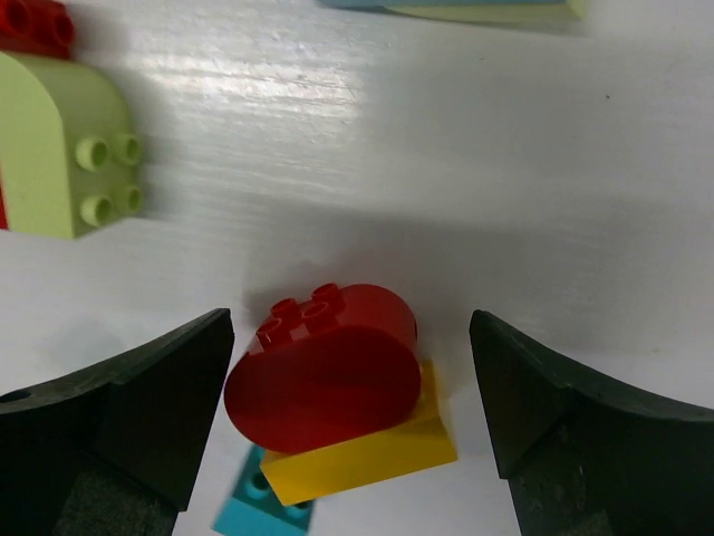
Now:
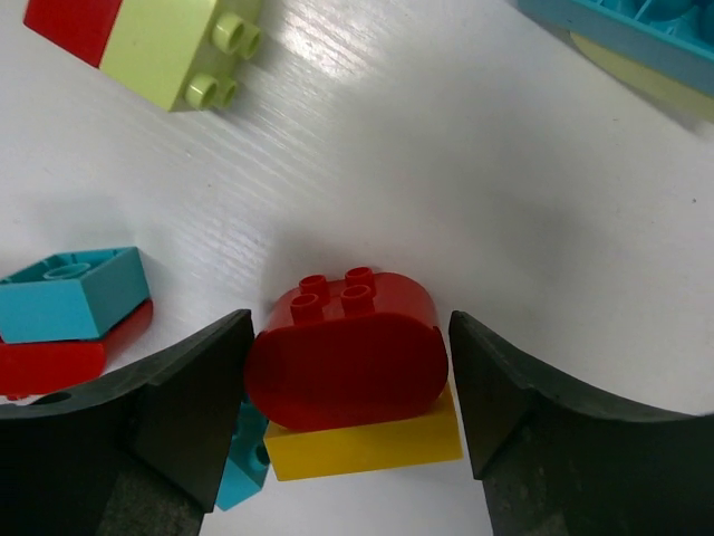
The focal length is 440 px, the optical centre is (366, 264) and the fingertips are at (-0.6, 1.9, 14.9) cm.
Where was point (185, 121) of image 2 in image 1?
[117, 234]
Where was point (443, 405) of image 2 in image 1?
[425, 410]
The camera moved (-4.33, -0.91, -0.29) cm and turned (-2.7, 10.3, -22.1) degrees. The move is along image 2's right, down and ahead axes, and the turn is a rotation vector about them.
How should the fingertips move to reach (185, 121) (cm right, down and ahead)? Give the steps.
In image 1: (117, 234)
Lens distortion: small
Without the rotation = (117, 234) rotated by (2.7, -10.3, 22.1) degrees = (38, 88)
Disparity in x = 38 − 185 = -147 px
Pixels from centre = 38 − 366 = -328 px
Depth = (focal length × move right − pixels from centre × move ahead) / disparity = (440 × (-4.33) − (-328) × (-0.29)) / (-147) = (-1905.2 − 95.12) / (-147) = -2000.32 / (-147) = 13.6 cm
Right of the camera = (x − centre x) × depth / focal length = (185 − 366) × 13.6 / 440 = -5.6 cm
Down from the camera = (y − centre y) × depth / focal length = (121 − 264) × 13.6 / 440 = -4.4 cm
Offset = (right, down, depth) − fingertips = (-5.6, -4.4, 13.6) − (-0.6, 1.9, 14.9) = (-5.0, -6.3, -1.3) cm
Between the fingers? no
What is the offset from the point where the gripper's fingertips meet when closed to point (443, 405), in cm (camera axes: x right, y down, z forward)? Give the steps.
In image 1: (425, 410)
Lens distortion: small
Without the rotation = (425, 410) rotated by (2.7, -10.3, 22.1) degrees = (293, 384)
Disparity in x = 293 − 443 = -150 px
Pixels from centre = 293 − 366 = -73 px
Depth = (focal length × move right − pixels from centre × move ahead) / disparity = (440 × (-4.33) − (-73) × (-0.29)) / (-150) = (-1905.2 − 21.17) / (-150) = -1926.37 / (-150) = 12.8 cm
Right of the camera = (x − centre x) × depth / focal length = (443 − 366) × 12.8 / 440 = 2.2 cm
Down from the camera = (y − centre y) × depth / focal length = (405 − 264) × 12.8 / 440 = 4.1 cm
Offset = (right, down, depth) − fingertips = (2.2, 4.1, 12.8) − (-0.6, 1.9, 14.9) = (2.8, 2.2, -2.1) cm
Between the fingers? maybe
